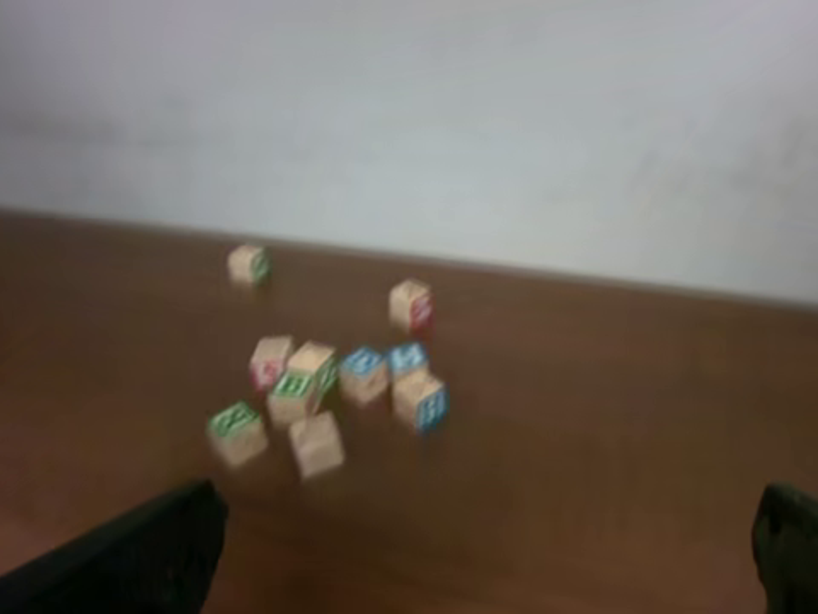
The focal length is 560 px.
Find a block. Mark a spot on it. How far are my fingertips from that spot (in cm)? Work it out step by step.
Where the fingertips would meet: at (484, 508), depth ~ 9.5 cm
Block: at (236, 427), depth ~ 41.1 cm
Ahead = object depth - fingertip depth = 41.1 - 9.5 = 31.6 cm
Right of the fingertips ~ -18.6 cm
Down from the fingertips ~ 5.6 cm
Straight-line distance = sqrt(ahead**2 + right**2 + down**2) = sqrt(31.6**2 + (-18.6)**2 + 5.6**2) = 37.1 cm
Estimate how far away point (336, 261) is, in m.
0.686
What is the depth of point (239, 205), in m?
0.723
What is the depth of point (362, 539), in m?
0.365
